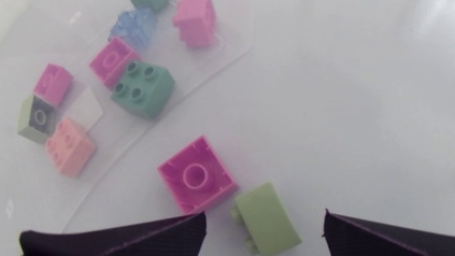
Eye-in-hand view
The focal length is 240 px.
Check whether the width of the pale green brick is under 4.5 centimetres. Yes
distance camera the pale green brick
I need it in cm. Approx. 10.3 centimetres
